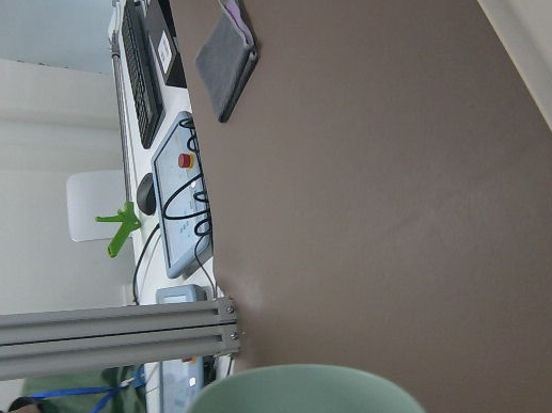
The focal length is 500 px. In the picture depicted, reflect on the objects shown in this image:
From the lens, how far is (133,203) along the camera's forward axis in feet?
4.140

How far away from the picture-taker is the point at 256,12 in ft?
1.966

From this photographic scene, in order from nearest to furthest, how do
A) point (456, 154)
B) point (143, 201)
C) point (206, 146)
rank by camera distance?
point (456, 154) < point (206, 146) < point (143, 201)

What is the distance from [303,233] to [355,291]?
92 millimetres

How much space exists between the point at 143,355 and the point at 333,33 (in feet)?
1.345

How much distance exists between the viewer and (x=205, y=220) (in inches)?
30.67

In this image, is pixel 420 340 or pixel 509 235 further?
pixel 420 340

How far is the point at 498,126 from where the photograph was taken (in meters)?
0.328

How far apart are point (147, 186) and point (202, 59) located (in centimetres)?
49.8

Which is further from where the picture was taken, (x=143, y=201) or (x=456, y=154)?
(x=143, y=201)

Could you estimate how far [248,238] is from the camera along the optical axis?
0.605m

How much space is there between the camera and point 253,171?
59.7cm

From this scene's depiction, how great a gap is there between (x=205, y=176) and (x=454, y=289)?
432mm

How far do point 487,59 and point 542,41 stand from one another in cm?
3.9

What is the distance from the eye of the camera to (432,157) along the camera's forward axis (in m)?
0.372

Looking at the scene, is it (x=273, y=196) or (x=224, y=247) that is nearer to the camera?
(x=273, y=196)

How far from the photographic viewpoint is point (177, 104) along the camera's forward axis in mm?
1048

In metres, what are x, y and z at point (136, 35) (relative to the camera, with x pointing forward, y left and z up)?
(1.235, 0.351, 0.429)

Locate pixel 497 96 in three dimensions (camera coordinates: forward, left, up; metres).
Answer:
(0.328, -0.145, 0.072)

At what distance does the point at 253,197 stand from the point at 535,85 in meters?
0.352

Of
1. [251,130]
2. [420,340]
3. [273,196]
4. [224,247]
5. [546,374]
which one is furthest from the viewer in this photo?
[224,247]

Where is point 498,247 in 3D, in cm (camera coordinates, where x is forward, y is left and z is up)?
(32.7, -14.4, -2.6)

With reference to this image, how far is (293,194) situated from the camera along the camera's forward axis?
1.725ft
